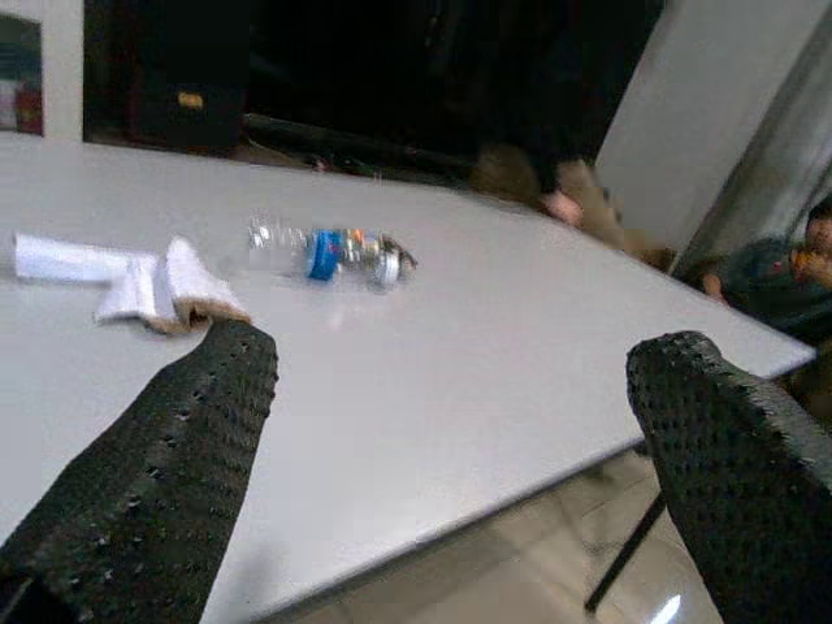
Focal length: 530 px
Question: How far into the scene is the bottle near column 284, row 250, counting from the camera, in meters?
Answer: approx. 0.495 m

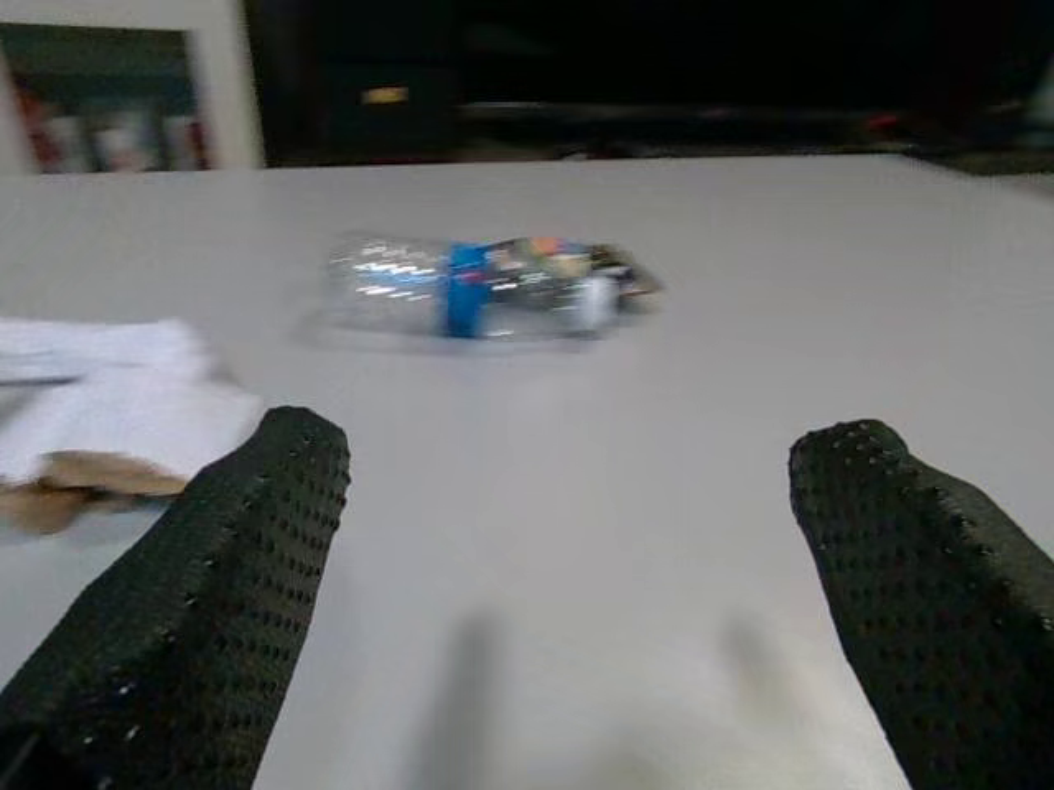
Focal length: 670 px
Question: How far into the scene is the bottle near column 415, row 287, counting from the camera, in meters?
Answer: approx. 0.341 m

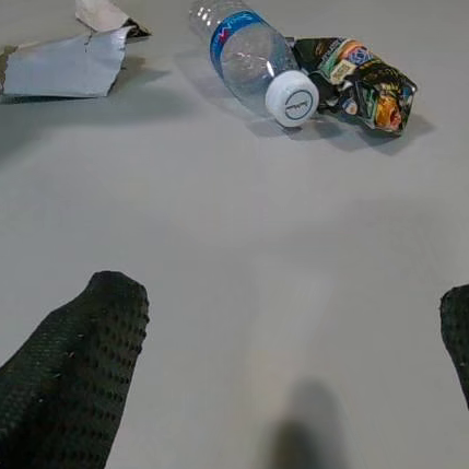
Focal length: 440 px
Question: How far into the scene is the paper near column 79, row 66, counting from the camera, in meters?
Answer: approx. 0.315 m

